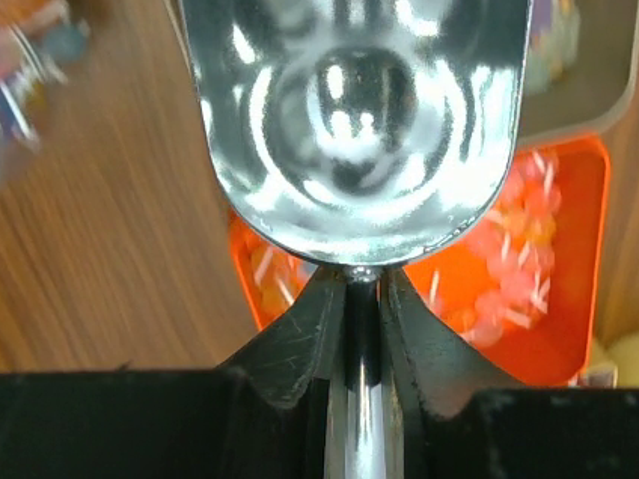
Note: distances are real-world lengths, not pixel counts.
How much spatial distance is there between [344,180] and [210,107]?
0.027 metres

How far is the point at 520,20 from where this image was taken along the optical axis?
9.5 cm

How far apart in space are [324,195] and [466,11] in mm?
40

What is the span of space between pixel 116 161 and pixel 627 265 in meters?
0.334

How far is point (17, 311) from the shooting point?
0.346 m

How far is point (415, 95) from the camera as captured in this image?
9.9cm

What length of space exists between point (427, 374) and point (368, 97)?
46mm

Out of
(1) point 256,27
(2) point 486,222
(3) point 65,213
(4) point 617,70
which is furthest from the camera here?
(2) point 486,222

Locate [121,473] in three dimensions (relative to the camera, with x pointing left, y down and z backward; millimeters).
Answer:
(10, 12, -33)

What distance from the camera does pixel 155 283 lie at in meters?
0.347

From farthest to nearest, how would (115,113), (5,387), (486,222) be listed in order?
(486,222) > (115,113) > (5,387)

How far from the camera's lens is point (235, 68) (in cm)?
9.9

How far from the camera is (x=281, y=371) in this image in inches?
3.28

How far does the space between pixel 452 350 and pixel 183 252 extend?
0.265m

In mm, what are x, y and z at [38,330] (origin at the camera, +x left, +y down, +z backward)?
(160, 52, -356)

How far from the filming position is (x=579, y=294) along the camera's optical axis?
0.343 metres

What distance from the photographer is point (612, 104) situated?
0.825 feet

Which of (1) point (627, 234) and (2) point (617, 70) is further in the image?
(1) point (627, 234)

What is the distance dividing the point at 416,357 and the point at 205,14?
0.063 metres

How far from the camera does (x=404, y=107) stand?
0.327 feet

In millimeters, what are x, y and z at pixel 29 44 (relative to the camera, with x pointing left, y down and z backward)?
(102, -69, -212)

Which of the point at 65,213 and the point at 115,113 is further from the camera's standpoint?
the point at 65,213

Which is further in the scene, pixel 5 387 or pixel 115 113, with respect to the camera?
pixel 115 113
